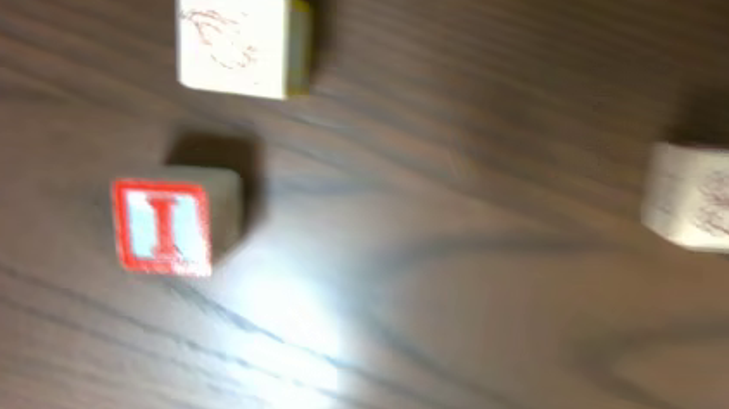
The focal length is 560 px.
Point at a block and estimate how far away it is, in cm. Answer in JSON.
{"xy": [717, 188], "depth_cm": 17.3}
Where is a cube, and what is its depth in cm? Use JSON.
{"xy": [177, 207], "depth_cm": 17.6}
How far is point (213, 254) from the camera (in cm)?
18.4
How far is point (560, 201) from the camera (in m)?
0.205
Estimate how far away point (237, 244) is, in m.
0.210
